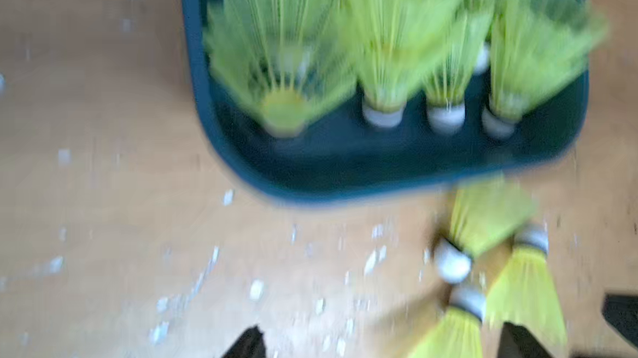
The off-center distance of the shuttlecock near x=271, y=42 from the gripper centerline is 5 centimetres left.
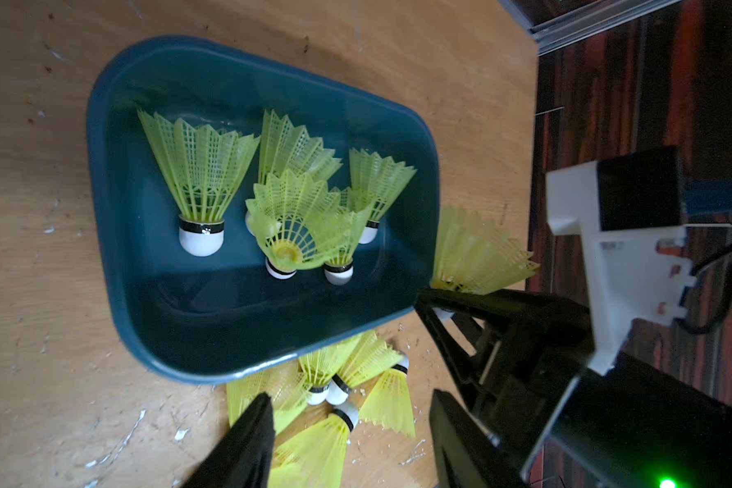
The off-center distance of the blue box near x=208, y=320 from the gripper centerline is 10 centimetres left.
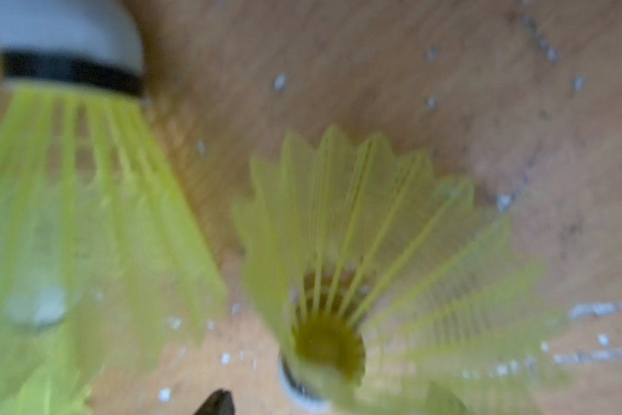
The off-center distance of the shuttlecock near x=388, y=280 from the gripper centerline is 2 centimetres right.
